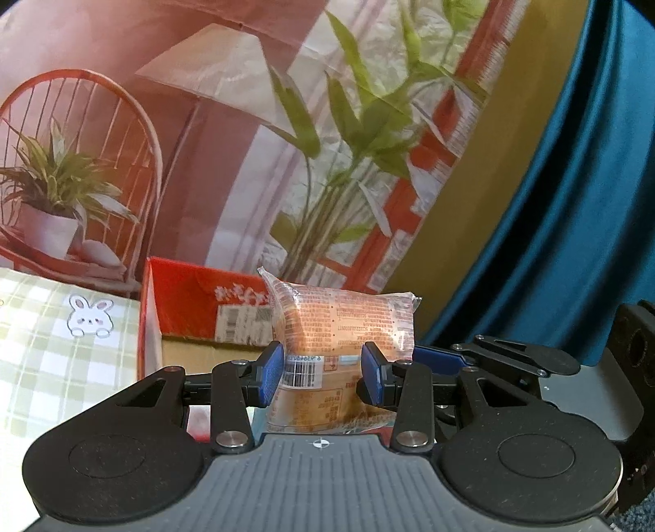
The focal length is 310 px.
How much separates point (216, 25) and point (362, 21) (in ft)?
0.752

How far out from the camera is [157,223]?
1.500 ft

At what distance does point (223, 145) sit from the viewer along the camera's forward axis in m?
0.428

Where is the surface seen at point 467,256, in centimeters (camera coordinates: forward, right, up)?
(74.0, 38.5, 4.5)

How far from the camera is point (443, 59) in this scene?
16.94 inches

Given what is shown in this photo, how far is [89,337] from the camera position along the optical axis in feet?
0.997

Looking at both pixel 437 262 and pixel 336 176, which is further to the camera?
pixel 437 262

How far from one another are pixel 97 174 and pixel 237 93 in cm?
26.0

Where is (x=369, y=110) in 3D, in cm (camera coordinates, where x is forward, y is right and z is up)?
(46.1, 8.2, 27.6)

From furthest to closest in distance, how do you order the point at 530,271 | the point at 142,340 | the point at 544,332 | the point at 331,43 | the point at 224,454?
1. the point at 530,271
2. the point at 544,332
3. the point at 331,43
4. the point at 142,340
5. the point at 224,454

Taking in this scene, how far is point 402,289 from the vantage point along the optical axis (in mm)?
717

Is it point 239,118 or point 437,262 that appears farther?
point 437,262

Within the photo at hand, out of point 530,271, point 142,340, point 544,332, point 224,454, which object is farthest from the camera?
point 530,271

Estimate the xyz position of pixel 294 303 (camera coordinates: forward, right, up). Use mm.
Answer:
(146, -13, -14)

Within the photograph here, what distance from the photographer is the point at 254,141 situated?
0.440m

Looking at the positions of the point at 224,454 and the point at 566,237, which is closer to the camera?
the point at 224,454

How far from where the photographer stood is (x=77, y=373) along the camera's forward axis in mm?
254

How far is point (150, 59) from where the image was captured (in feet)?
1.028

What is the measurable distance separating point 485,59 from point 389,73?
24.3 centimetres

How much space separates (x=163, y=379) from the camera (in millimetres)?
81

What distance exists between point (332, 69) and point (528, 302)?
1.890 ft

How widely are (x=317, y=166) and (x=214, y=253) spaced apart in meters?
0.234

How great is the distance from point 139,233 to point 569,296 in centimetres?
79.7
